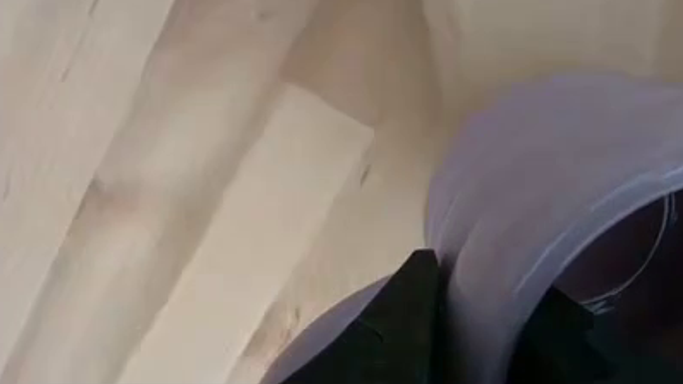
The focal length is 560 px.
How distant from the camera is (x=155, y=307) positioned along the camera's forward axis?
273 millimetres

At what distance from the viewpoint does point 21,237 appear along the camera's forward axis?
0.26 meters

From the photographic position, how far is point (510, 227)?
0.291 ft

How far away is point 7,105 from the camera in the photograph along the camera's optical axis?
24.0 centimetres

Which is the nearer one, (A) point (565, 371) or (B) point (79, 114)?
(A) point (565, 371)

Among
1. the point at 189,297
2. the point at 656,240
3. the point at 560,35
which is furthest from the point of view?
the point at 189,297

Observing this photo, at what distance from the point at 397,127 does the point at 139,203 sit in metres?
0.12

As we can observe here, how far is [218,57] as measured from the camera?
229mm

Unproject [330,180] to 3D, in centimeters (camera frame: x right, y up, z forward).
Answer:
(-0.4, 0.5, 24.7)

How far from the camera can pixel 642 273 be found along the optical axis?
14.9 centimetres

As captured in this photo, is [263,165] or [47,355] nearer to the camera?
[263,165]

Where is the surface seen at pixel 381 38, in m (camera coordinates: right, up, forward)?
(0.017, 0.063, 0.224)

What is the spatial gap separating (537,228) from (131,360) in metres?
0.25

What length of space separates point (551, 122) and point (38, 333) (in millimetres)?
261

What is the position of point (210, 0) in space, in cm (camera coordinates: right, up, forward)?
(-5.0, 7.5, 22.2)

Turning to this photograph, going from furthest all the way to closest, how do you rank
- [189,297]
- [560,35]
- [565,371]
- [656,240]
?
[189,297] > [560,35] > [656,240] > [565,371]

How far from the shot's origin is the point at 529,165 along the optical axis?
101 millimetres

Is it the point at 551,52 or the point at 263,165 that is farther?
the point at 263,165

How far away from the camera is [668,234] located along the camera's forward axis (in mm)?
144

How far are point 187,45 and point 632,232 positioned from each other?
7.00 inches

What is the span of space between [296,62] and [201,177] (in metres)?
0.07

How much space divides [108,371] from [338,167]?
0.15 m

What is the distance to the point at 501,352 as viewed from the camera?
7.8 cm
